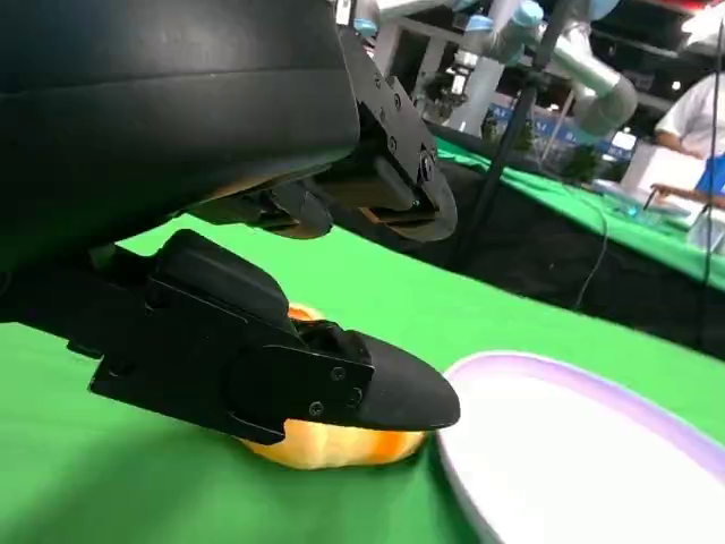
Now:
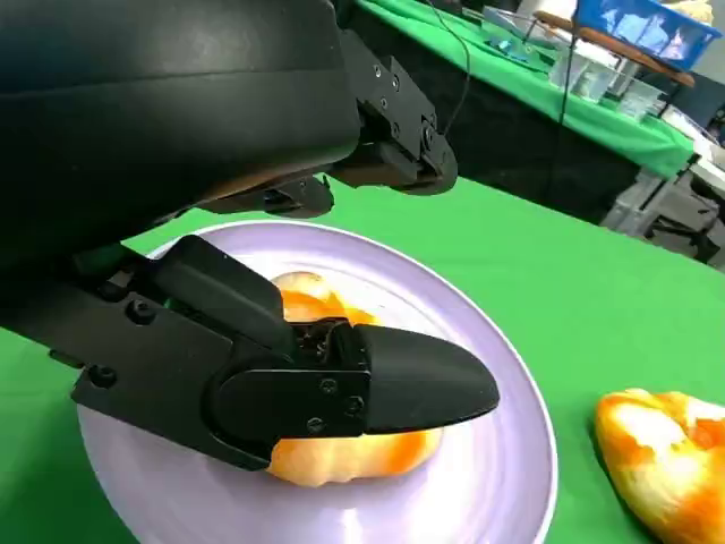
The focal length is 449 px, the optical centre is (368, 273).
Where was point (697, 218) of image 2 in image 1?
out of view
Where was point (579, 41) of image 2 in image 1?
[713, 207]
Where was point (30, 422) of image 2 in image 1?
[391, 498]
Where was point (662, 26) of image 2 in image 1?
out of view
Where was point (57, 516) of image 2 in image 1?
out of view
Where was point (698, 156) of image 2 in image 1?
out of view
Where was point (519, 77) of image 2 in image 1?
[657, 241]
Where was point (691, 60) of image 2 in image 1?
out of view
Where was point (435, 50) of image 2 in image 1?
[573, 217]
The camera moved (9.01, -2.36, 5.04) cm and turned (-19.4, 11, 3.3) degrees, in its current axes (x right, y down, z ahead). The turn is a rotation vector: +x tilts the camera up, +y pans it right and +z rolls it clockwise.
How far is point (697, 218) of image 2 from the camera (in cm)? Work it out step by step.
Same point in image 1: out of view, so can't triangulate
Depth ≈ 303.2 cm
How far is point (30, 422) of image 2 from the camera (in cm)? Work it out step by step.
Same point in image 1: (391, 498)
Lens distortion: small
Corrected for the turn = (391, 498) rotated by (19.4, -11, -3.3) degrees = (313, 331)
Shift in x = 313 − 30 = 283 px
Pixels from centre = 313 − 368 = -55 px
Depth = (focal length × move right − pixels from centre × move ahead) ÷ shift = (449 × 9.01 − (-55) × 5.04) ÷ 283 = (4045.49 − (-277.2)) ÷ 283 = 4322.69 ÷ 283 = 15.3 cm
